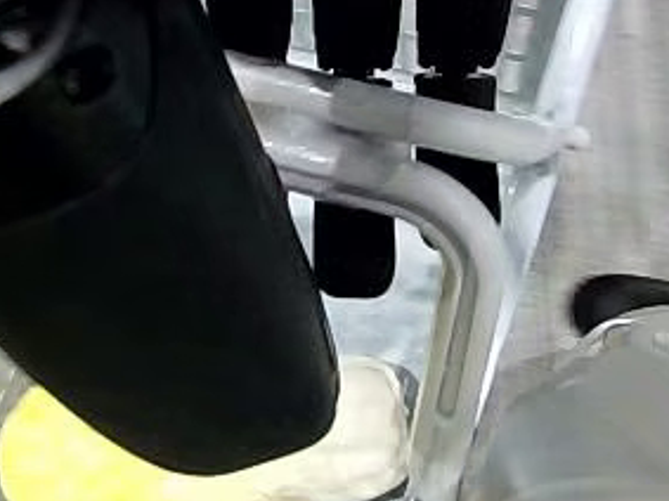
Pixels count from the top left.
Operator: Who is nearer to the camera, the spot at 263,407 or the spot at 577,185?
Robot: The spot at 263,407.
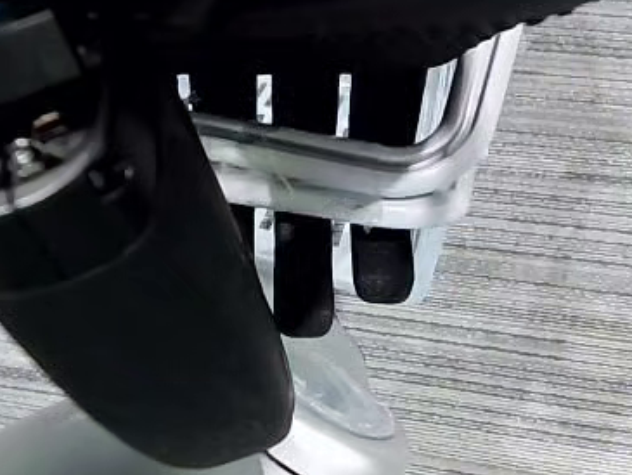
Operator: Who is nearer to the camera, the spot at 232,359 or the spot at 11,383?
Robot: The spot at 232,359.
